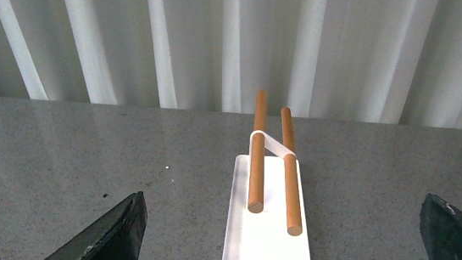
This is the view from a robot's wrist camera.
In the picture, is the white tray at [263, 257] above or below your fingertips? below
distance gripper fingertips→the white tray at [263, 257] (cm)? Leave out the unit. 34.2
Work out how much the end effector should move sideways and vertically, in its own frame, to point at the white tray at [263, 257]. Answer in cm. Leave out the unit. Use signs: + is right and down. 0.9, 27.1
